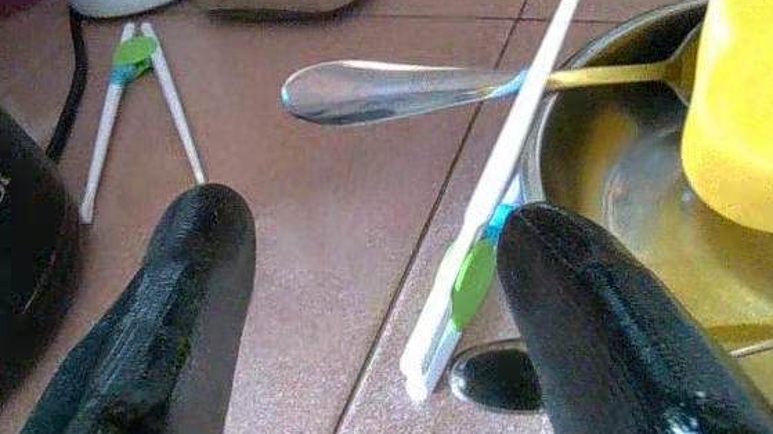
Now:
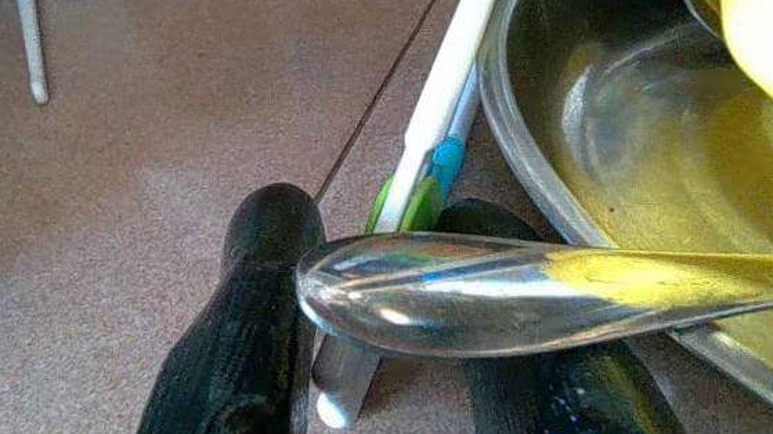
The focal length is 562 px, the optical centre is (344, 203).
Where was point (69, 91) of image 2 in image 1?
[220, 175]
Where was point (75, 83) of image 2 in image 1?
[222, 166]
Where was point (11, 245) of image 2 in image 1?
hidden
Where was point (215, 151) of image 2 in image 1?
[335, 217]
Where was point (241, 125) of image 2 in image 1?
[352, 196]
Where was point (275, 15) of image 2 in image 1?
hidden
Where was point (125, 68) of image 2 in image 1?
[257, 152]
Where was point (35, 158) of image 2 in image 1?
hidden
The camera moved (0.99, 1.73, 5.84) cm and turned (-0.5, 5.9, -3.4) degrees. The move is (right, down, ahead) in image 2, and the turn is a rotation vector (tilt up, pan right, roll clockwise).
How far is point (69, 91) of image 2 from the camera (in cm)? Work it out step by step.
Same point in image 1: (220, 175)
Lens distortion: small
Corrected for the turn = (220, 175) rotated by (0.5, -5.9, 3.4) degrees = (160, 160)
Parallax in x = 160 - 69 = 91 px
Pixels from centre = 160 - 344 = -184 px
Depth = (focal length * move right - pixels from centre * move ahead) / parallax = (562 * 0.99 - (-184) * 5.84) / 91 = (556.38 - (-1074.56)) / 91 = 1630.94 / 91 = 17.9 cm
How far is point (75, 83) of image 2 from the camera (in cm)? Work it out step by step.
Same point in image 1: (222, 166)
Lens distortion: small
Corrected for the turn = (222, 166) rotated by (0.5, -5.9, 3.4) degrees = (162, 151)
Parallax in x = 162 - 75 = 87 px
Pixels from centre = 162 - 344 = -182 px
Depth = (focal length * move right - pixels from centre * move ahead) / parallax = (562 * 0.99 - (-182) * 5.84) / 87 = (556.38 - (-1062.88)) / 87 = 1619.26 / 87 = 18.6 cm
